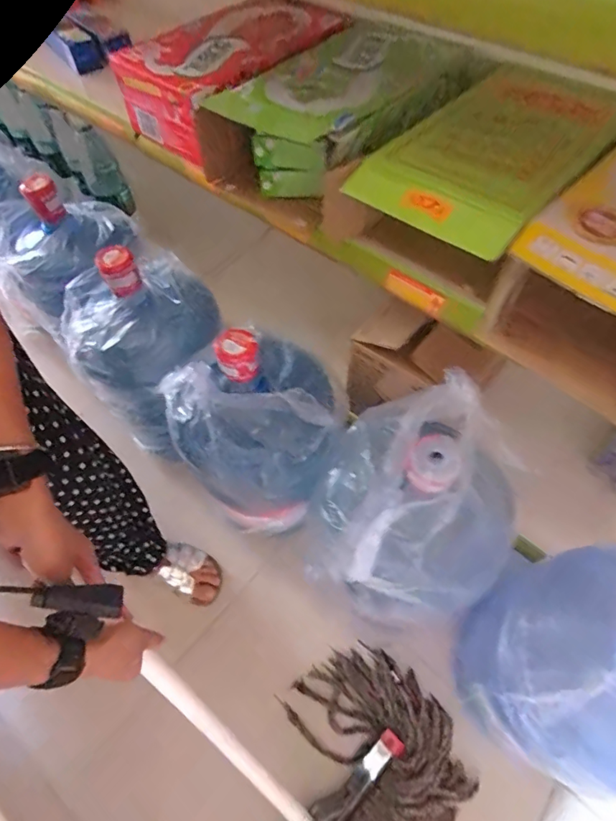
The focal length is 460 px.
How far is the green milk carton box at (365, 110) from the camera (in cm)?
70.7
